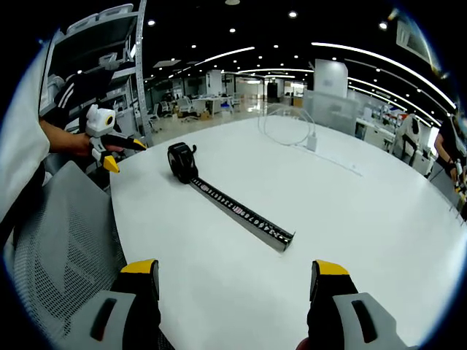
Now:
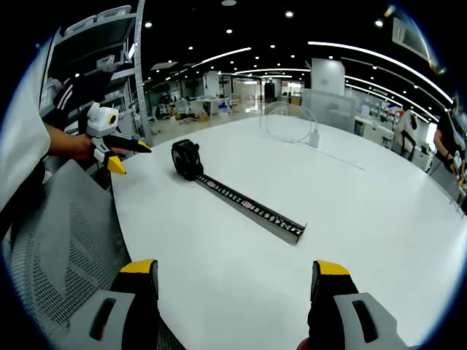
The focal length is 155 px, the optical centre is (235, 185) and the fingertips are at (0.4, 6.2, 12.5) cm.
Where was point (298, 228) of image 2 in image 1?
[286, 236]
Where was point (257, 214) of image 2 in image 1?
[247, 220]
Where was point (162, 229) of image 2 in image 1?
[156, 230]
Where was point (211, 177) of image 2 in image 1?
[205, 181]
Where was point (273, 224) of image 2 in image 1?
[262, 231]
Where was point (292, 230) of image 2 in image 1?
[280, 237]
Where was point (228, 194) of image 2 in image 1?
[221, 198]
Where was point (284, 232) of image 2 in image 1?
[273, 239]
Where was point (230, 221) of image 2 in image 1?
[222, 225]
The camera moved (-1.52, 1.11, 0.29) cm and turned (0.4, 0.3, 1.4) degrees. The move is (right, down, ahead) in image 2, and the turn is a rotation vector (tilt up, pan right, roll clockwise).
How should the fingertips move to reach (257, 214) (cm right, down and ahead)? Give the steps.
Same point in image 1: (247, 220)
Lens distortion: small
With the camera's turn undone = (247, 220) rotated by (-0.4, -0.3, -1.4) degrees = (247, 221)
Disparity in x = 247 - 257 = -10 px
Pixels from centre = 247 - 235 = 12 px
Depth = (focal length * move right - pixels from centre * move ahead) / disparity = (155 * (-1.52) - 12 * 0.29) / (-10) = (-235.6 - 3.48) / (-10) = -239.08 / (-10) = 23.9 cm
Right of the camera = (x - centre x) * depth / focal length = (257 - 235) * 23.9 / 155 = 3.4 cm
Down from the camera = (y - centre y) * depth / focal length = (214 - 185) * 23.9 / 155 = 4.5 cm
From the fingertips = (right, down, depth) - fingertips = (3.4, 4.5, 23.9) - (0.4, 6.2, 12.5) = (3.0, -1.7, 11.4) cm
Would the fingertips close on that exact spot? no
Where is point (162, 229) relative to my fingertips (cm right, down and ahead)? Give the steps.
Same point in image 1: (156, 230)
Lens distortion: too large to triangulate
Depth ≈ 22.4 cm
Right of the camera ≈ -11.9 cm
Down from the camera ≈ 7.1 cm
From the fingertips = (right, down, depth) - fingertips = (-11.9, 7.1, 22.4) - (0.4, 6.2, 12.5) = (-12.3, 0.9, 9.9) cm
Would the fingertips close on that exact spot? no
